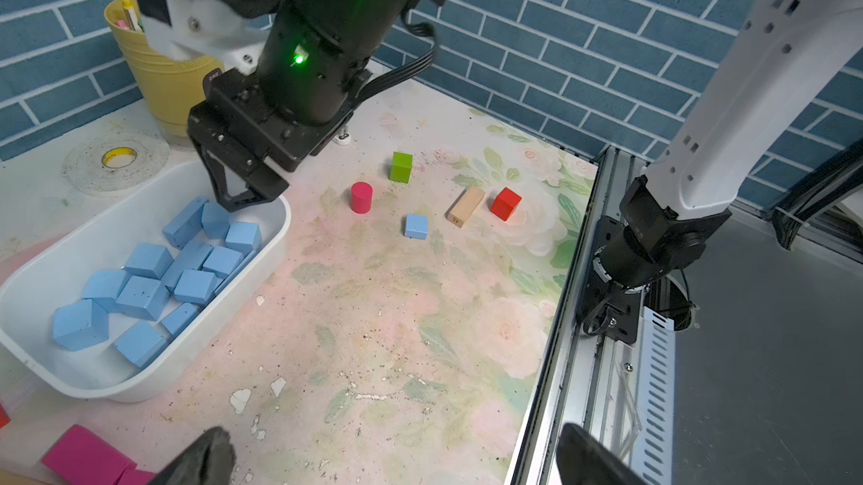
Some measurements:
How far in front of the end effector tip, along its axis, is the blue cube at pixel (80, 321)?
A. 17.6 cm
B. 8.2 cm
A
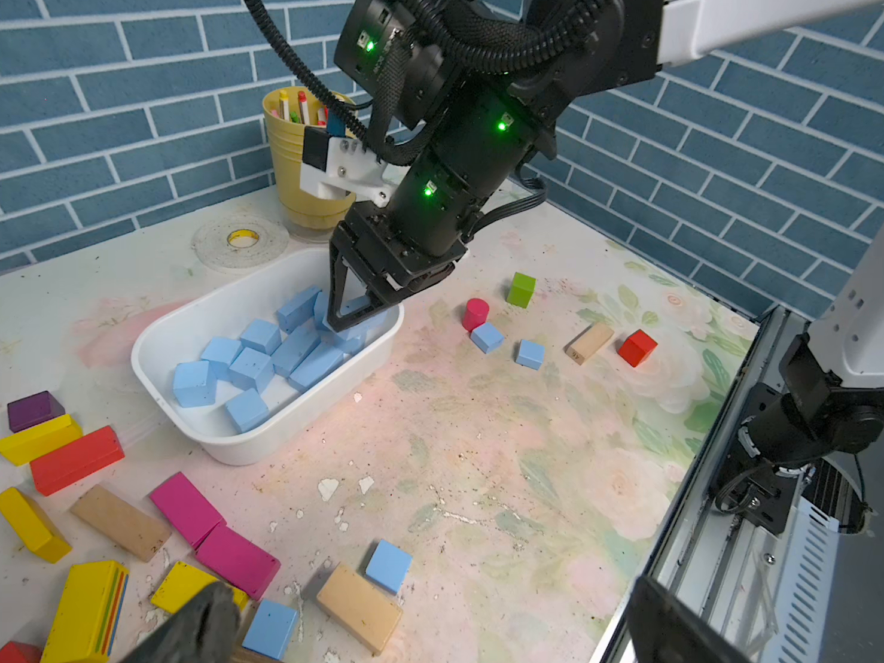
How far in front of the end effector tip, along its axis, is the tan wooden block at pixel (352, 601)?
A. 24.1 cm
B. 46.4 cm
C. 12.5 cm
C
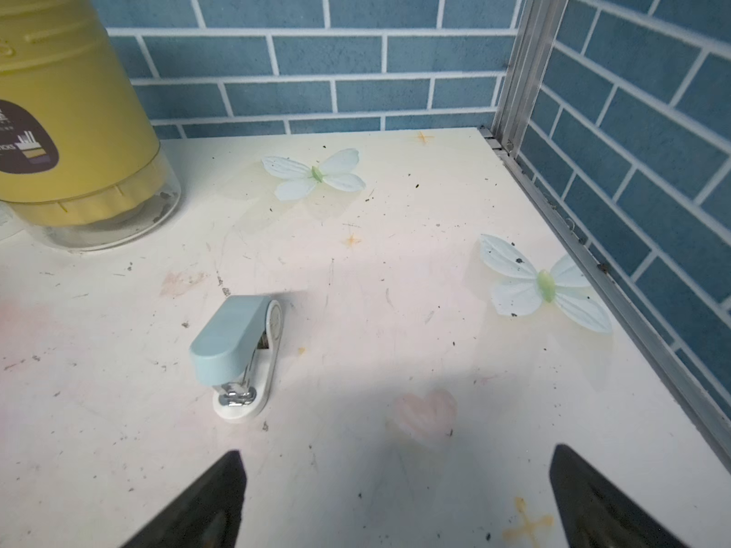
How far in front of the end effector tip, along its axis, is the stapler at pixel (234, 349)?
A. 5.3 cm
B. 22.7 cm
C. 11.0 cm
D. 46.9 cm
A
